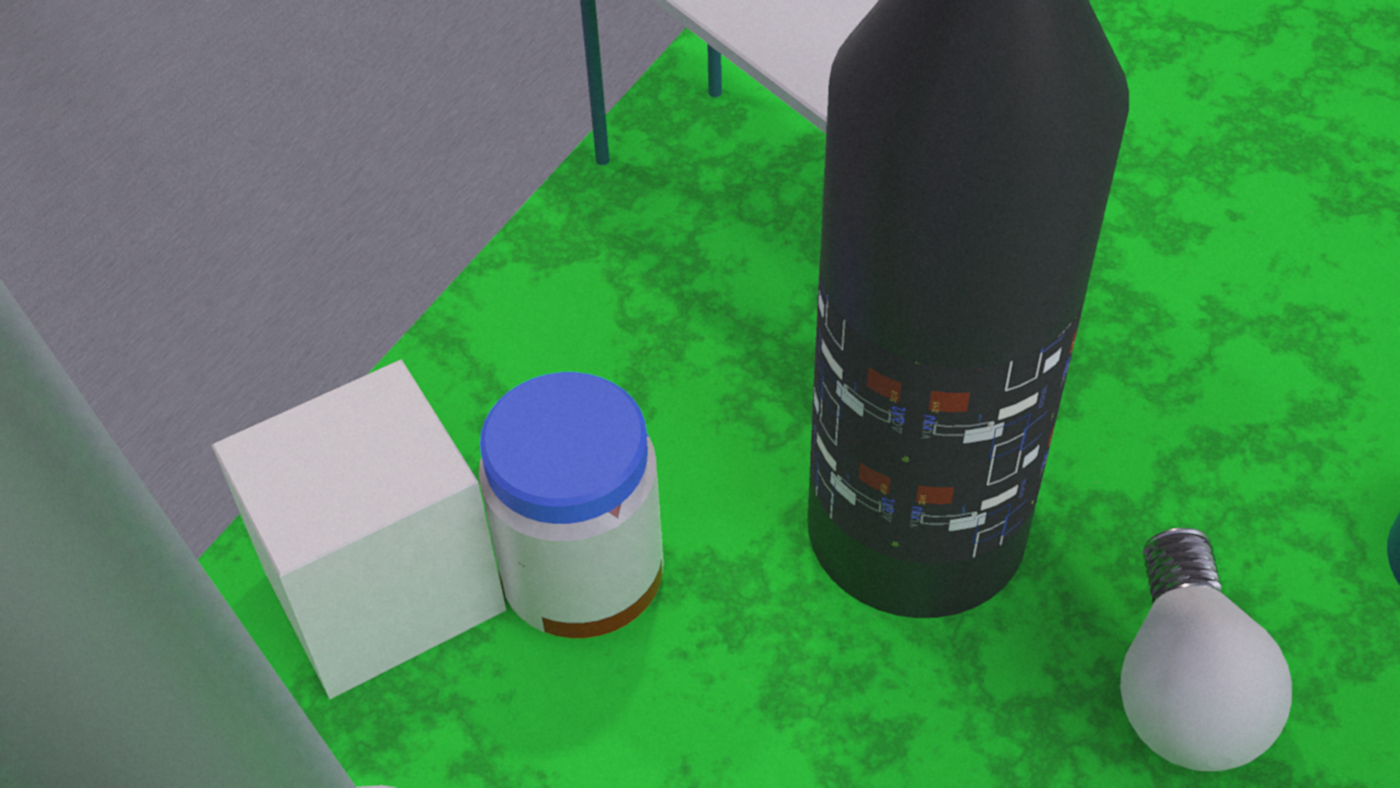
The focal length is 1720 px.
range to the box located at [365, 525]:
58.8 centimeters
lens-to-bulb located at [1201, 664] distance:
58.5 centimeters
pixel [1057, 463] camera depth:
70.6 centimeters
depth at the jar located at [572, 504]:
58.7 centimeters
